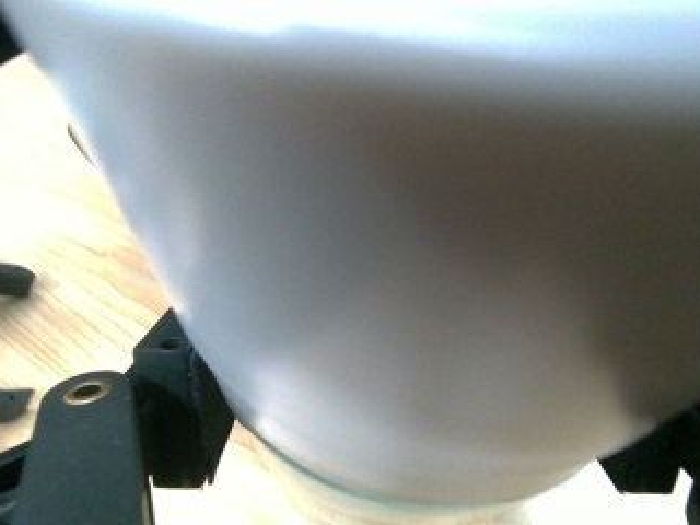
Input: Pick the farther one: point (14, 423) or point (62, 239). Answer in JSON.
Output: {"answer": "point (62, 239)"}
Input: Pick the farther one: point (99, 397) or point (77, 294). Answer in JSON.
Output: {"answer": "point (77, 294)"}
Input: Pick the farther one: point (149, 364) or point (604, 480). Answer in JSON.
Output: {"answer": "point (604, 480)"}
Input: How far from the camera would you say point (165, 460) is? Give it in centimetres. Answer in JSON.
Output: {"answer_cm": 7.8}
